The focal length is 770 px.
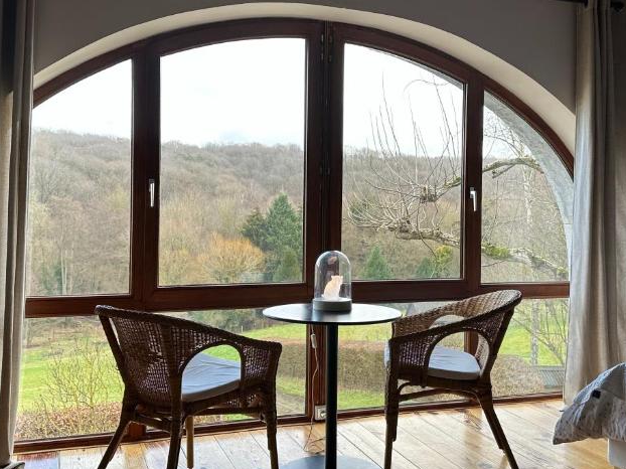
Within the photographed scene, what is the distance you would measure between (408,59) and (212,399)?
231 centimetres

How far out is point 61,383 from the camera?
147 inches

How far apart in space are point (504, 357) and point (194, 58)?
242cm

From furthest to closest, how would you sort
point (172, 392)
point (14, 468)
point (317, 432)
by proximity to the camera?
1. point (317, 432)
2. point (14, 468)
3. point (172, 392)

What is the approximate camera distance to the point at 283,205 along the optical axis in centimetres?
404

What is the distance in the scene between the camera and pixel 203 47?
3.90 m

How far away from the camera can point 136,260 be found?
12.2 ft

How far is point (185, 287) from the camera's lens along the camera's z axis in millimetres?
3822

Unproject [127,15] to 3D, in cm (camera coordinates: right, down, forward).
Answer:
(-83, -98, 345)

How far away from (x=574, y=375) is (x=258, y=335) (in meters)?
1.69

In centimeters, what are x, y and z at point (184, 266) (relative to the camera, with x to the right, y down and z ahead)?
(-63, 16, 386)

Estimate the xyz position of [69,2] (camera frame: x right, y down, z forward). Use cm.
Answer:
(-106, -101, 336)

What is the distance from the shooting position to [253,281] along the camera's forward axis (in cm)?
398

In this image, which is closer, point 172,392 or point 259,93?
point 172,392

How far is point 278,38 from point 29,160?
4.86 feet

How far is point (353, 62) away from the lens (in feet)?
13.6

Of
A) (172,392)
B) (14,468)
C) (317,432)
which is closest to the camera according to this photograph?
(172,392)

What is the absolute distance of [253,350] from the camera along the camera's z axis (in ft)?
9.53

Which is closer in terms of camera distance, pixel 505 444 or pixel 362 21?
pixel 505 444

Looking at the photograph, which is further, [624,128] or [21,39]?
[624,128]

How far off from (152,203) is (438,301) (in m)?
1.65

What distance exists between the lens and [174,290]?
3.80 meters

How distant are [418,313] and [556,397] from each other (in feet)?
3.95
